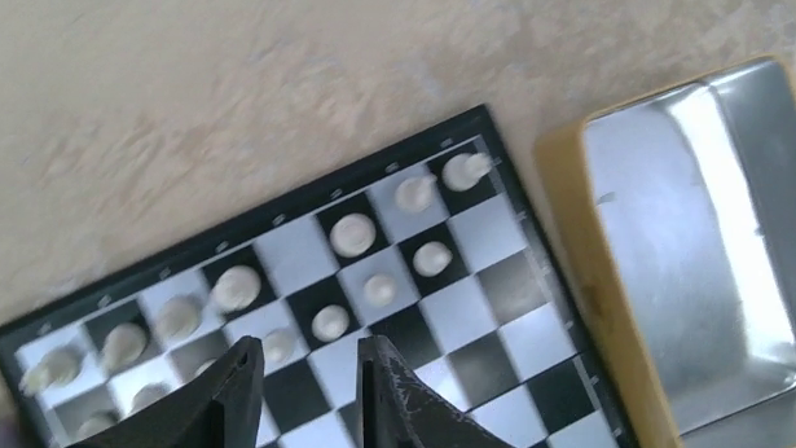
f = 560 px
What forward advance puts the fingertips level with the white pawn at [469, 165]? A rough figure will do.
144 mm

quick check: the corner square at [561, 396] left or right of the tool tip
Right

whats the distance to the board at [480, 323] from the gripper fingers
A rough figure will do.
163 mm

Relative to the gripper, how far over to the left or right is the white pawn at [469, 165]? A rough figure will do.
Right by 71 mm

The corner square at [561, 396] — depth? A rough figure will do.
296 mm

